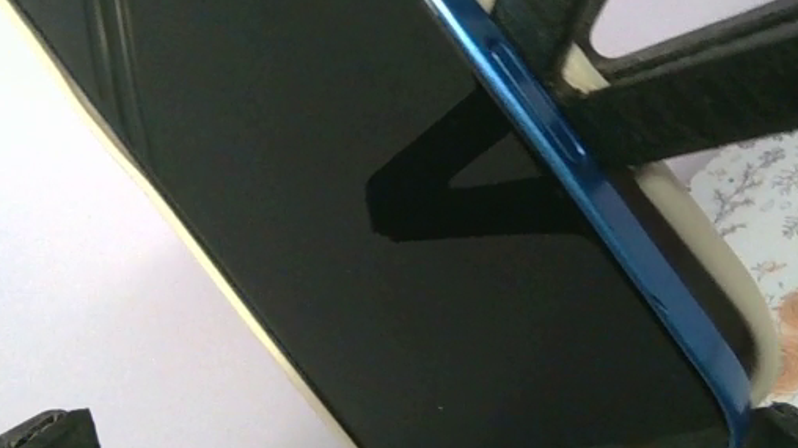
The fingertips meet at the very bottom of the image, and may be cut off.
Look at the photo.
### Up or down, going by the wrist camera, to point the end effector at the phone at x=481, y=299?
up

### How far off is the phone at x=481, y=299 from whoever took this picture? Give it in inches.
3.7

### What lateral correction lines the TCP up with the phone at x=481, y=299? Give it in inches. Positive means left.
-0.3

